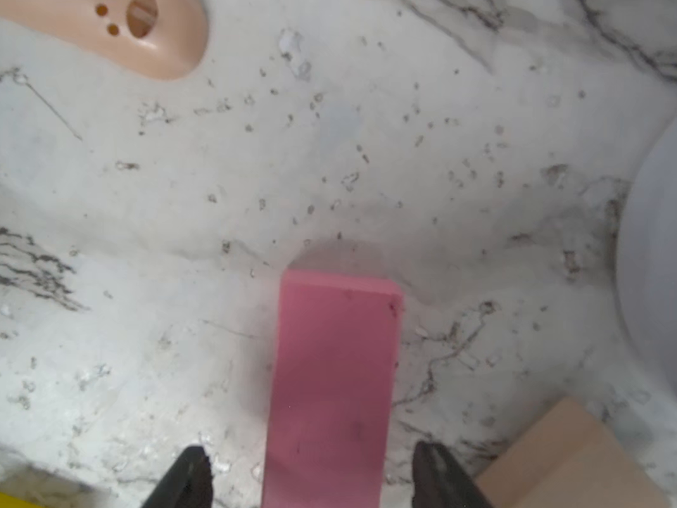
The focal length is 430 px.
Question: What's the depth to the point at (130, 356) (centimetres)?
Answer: It's roughly 11.1 centimetres from the lens.

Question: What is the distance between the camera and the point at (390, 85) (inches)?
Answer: It's 4.2 inches away.

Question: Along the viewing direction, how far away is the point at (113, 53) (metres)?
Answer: 0.096 metres or so.

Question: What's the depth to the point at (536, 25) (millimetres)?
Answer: 108 millimetres or so.

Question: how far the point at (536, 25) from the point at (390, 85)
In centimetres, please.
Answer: That's roughly 3.9 centimetres.

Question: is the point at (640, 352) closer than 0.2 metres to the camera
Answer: Yep.

